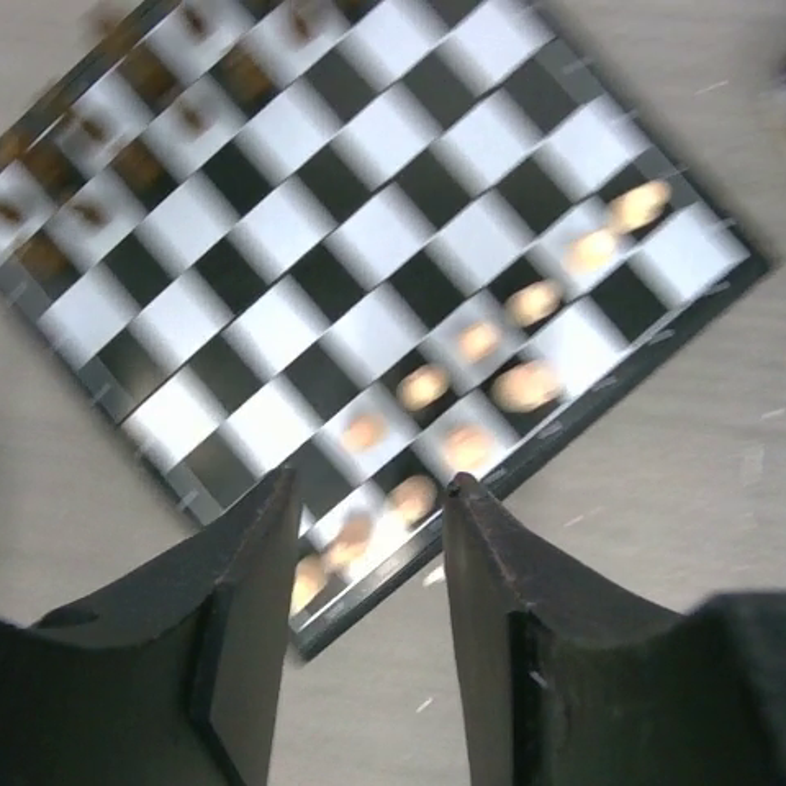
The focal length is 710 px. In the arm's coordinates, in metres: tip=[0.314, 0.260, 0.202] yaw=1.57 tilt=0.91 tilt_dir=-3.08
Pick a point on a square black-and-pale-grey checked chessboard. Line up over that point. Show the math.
Square black-and-pale-grey checked chessboard: pixel (280, 203)
Where the gripper would land: (407, 455)
Offset right in the image ≈ -0.057 m
Offset up in the image ≈ 0.115 m
Image right, in the arm's axes = (cos(yaw), sin(yaw)) = (cos(1.57), sin(1.57)) = (0.001, 1.000)
Image up, in the arm's axes = (-sin(yaw), cos(yaw)) = (-1.000, 0.001)
Move = offset right * image right + offset up * image up = -0.057 * (0.001, 1.000) + 0.115 * (-1.000, 0.001) = (-0.115, -0.057) m
New position = tip + move = (0.314, 0.260) + (-0.115, -0.057) = (0.199, 0.203) m
Length of the move = sqrt((-0.115)^2 + (-0.057)^2) = 0.128 m
Lined up before moving (within 0.02 m)? 0.128 >= 0.02, so no
